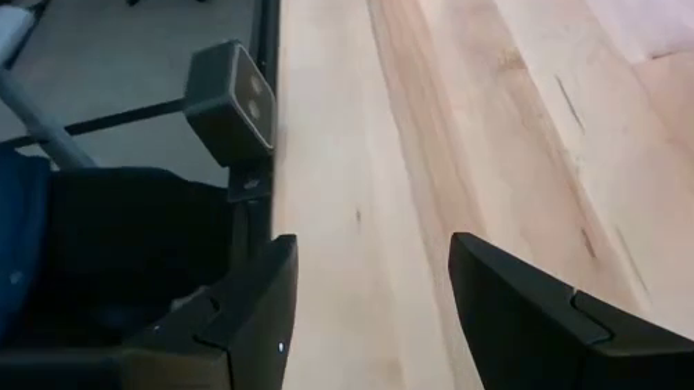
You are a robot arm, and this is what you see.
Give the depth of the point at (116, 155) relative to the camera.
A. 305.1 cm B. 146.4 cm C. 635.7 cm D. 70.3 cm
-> B. 146.4 cm
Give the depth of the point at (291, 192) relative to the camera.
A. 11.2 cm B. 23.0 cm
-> B. 23.0 cm
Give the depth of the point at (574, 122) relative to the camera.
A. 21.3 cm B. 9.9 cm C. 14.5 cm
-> A. 21.3 cm
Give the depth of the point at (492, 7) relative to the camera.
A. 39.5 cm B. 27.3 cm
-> B. 27.3 cm
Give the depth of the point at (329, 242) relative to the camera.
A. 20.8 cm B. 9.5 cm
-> A. 20.8 cm
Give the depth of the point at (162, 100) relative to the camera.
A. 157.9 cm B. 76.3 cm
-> A. 157.9 cm
